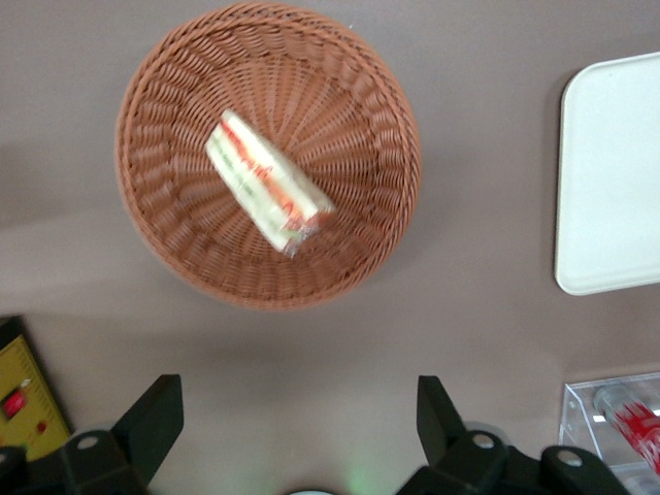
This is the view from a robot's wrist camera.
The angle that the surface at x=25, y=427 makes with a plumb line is 1 degree.
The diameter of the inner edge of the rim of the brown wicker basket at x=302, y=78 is 273 mm.
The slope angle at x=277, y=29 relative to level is 69 degrees.
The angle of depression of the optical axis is 69 degrees.
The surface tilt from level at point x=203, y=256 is 56 degrees.
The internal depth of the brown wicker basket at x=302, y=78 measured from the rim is 44 mm.
